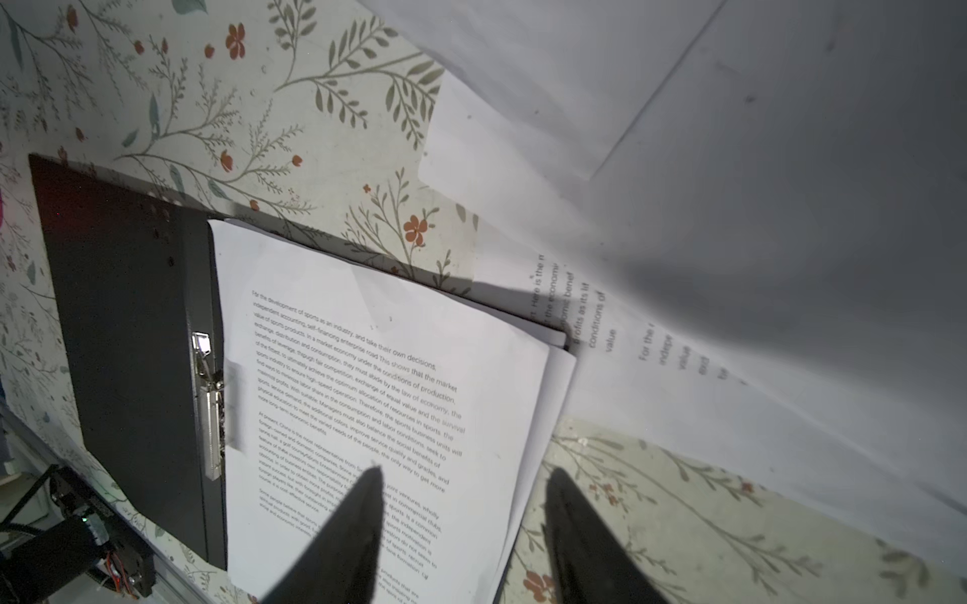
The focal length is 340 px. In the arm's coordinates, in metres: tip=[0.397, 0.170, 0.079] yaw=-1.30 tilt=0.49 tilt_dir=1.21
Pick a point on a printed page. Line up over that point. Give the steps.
Printed page: at (374, 374)
Going straight down, the gripper lands at: (517, 393)
Gap right in the image: about -0.080 m
Gap up in the image: about -0.006 m (as if seen from straight overhead; perspective puts the point's pixel above the landing spot)
Image right, in the arm's axes = (cos(yaw), sin(yaw)) = (cos(-1.30), sin(-1.30)) = (0.267, -0.964)
Image up, in the arm's axes = (-sin(yaw), cos(yaw)) = (0.964, 0.267)
Move = gap right * image right + gap up * image up = -0.080 * (0.267, -0.964) + (-0.006) * (0.964, 0.267) = (-0.027, 0.076) m
Goal = tip + move = (0.397, 0.170) + (-0.027, 0.076) = (0.370, 0.246) m
Length of the move = sqrt((-0.027)^2 + 0.076^2) = 0.081 m
Already lined up (within 0.02 m)? 0.081 >= 0.02, so no
